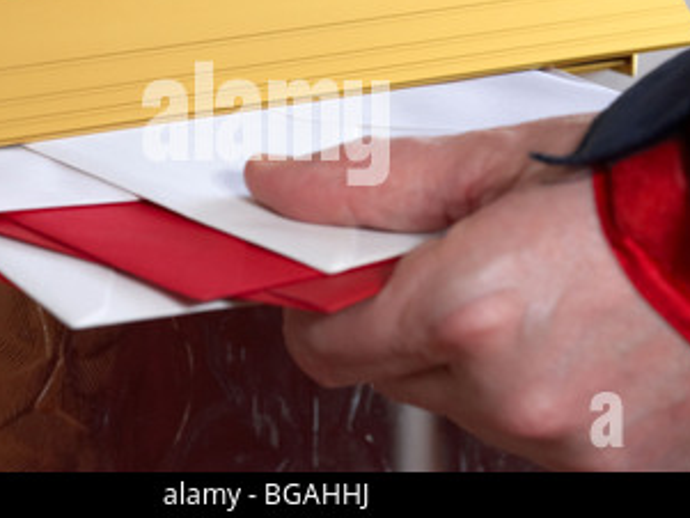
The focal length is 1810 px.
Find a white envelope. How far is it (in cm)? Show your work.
Location: (294, 131)
Edge pixels: (33, 150), (615, 95)
Apparent size = √((615 − 33)² + (150 − 95)²) = 585 px
Real size ≈ 16.8 cm
Distance from the camera = focal length × real size / apparent size = 1810 × 16.8 / 585 = 52.0 cm
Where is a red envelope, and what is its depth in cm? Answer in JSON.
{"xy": [115, 244], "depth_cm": 47.1}
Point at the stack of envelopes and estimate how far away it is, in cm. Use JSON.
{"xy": [179, 202], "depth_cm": 49.2}
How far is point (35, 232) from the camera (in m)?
0.48
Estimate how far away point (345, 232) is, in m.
0.48
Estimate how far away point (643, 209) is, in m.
0.44
